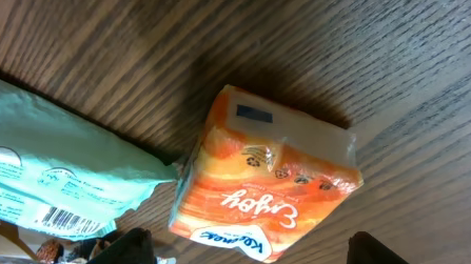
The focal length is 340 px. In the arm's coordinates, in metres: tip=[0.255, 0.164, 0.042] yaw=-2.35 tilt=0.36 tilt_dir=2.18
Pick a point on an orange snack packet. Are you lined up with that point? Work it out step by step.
Orange snack packet: pixel (271, 173)
Where the gripper would land: (258, 174)
Error right in the image: about 0.004 m
Error up in the image: about 0.001 m
Image right, in the arm's axes = (cos(yaw), sin(yaw)) = (cos(-2.35), sin(-2.35)) = (-0.703, -0.711)
Image up, in the arm's axes = (-sin(yaw), cos(yaw)) = (0.711, -0.703)
Move = error right * image right + error up * image up = 0.004 * (-0.703, -0.711) + 0.001 * (0.711, -0.703) = (-0.002, -0.004) m
Target = tip + move = (0.255, 0.164) + (-0.002, -0.004) = (0.253, 0.160) m
Length of the move = sqrt((-0.002)^2 + (-0.004)^2) = 0.004 m
Lined up (within 0.02 m)? 0.004 < 0.02, so yes
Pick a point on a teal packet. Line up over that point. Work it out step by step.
Teal packet: pixel (18, 160)
Where the gripper would land: (258, 174)
Error right in the image: about -0.083 m
Error up in the image: about 0.000 m
Image right, in the arm's axes = (cos(yaw), sin(yaw)) = (cos(-2.35), sin(-2.35)) = (-0.703, -0.711)
Image up, in the arm's axes = (-sin(yaw), cos(yaw)) = (0.711, -0.703)
Move = error right * image right + error up * image up = -0.083 * (-0.703, -0.711) + 0.000 * (0.711, -0.703) = (0.058, 0.059) m
Target = tip + move = (0.255, 0.164) + (0.058, 0.059) = (0.313, 0.223) m
Length of the move = sqrt(0.058^2 + 0.059^2) = 0.083 m
Lined up before the move (within 0.02 m)? 0.083 >= 0.02, so no
